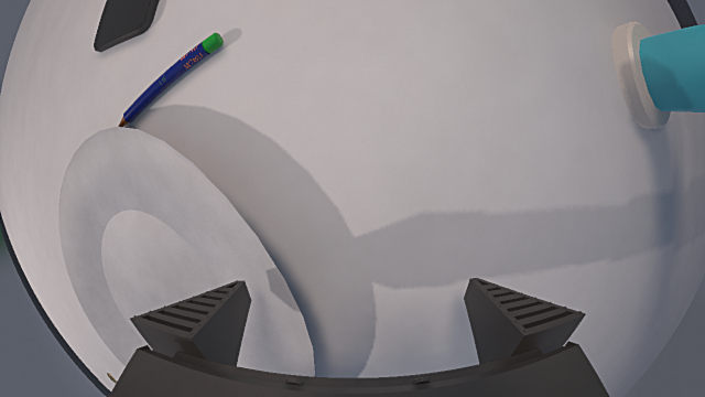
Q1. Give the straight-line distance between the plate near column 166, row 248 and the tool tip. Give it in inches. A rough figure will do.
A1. Approximately 5 in.

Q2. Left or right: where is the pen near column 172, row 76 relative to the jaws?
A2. Confirmed: left.

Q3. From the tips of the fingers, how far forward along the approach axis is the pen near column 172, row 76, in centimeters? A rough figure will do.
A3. 4 cm in the pointing direction.

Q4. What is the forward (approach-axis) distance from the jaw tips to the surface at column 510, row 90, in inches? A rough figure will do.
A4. Roughly 2 in.

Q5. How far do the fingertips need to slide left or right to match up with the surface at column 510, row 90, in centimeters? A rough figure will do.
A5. Best guess: 8 cm to the right.

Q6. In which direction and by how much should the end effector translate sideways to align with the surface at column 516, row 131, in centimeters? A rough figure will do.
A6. Best guess: 8 cm to the right.

